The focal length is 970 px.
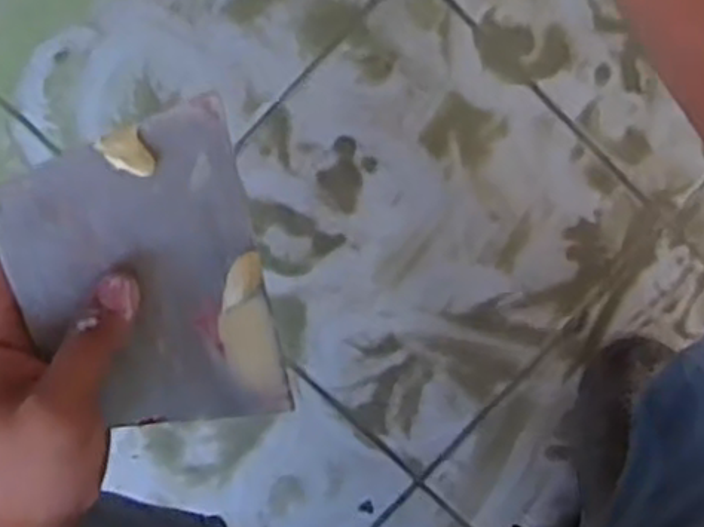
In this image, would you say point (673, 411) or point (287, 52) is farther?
point (287, 52)

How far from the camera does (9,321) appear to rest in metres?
0.39

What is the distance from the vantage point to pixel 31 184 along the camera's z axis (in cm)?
37.6

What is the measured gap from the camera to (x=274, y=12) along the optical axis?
0.77m

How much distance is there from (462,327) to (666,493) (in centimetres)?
36.1

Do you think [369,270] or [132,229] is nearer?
[132,229]

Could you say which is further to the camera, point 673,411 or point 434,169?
point 434,169

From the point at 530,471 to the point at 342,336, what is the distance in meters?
0.20

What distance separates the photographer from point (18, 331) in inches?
15.42

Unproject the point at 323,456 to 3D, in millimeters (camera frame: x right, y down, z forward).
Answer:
(-24, 162, 805)

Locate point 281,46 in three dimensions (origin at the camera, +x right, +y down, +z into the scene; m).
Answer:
(-0.056, -0.171, 0.774)

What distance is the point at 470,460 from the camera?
815mm

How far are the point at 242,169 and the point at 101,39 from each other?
149mm

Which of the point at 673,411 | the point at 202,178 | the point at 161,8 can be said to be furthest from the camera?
the point at 161,8

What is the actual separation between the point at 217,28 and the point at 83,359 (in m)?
0.45

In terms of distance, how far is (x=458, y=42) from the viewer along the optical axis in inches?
30.90

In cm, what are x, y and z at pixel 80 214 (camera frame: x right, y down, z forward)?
(-10.7, -1.9, 38.4)

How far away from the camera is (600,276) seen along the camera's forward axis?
0.81m

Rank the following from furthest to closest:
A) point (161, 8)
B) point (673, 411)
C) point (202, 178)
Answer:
point (161, 8), point (673, 411), point (202, 178)

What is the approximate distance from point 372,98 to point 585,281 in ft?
0.77

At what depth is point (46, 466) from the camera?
377 mm

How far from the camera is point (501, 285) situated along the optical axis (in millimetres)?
810

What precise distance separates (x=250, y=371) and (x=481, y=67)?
0.44 meters
